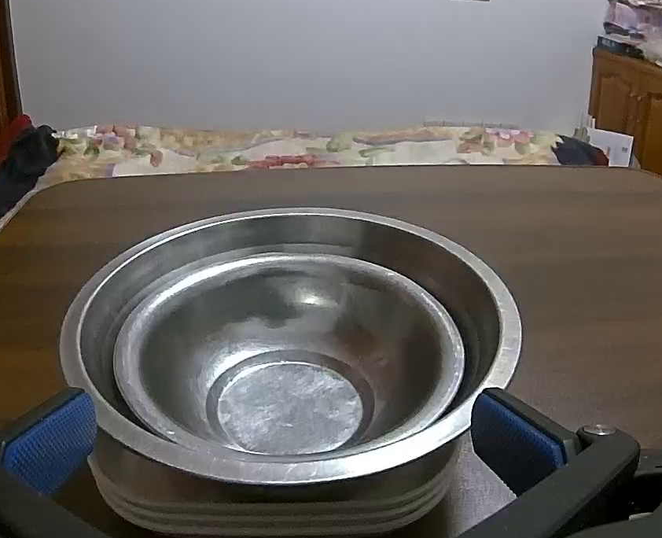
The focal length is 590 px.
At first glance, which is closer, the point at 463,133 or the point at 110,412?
the point at 110,412

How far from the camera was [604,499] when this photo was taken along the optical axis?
0.267ft

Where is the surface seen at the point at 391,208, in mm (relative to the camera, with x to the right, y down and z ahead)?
(49, -47, 464)

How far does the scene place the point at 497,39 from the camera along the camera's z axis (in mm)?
2068

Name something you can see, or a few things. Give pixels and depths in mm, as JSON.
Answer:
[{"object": "table", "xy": [635, 263], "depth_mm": 392}]

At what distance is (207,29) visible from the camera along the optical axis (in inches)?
76.93

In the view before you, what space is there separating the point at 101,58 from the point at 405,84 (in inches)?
45.02

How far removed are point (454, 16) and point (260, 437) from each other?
2.126m

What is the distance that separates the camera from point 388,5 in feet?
6.514

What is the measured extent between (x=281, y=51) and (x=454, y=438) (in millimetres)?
2056

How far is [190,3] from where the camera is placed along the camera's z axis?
1.905 metres

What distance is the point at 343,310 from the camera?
0.836 feet

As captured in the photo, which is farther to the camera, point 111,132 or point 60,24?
point 60,24

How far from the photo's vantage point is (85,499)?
8.13 inches

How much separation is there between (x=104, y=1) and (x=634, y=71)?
193.1 centimetres

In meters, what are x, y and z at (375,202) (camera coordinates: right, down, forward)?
(0.036, -0.054, 0.477)

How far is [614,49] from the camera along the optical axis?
195.5cm

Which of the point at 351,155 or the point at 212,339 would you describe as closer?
the point at 212,339
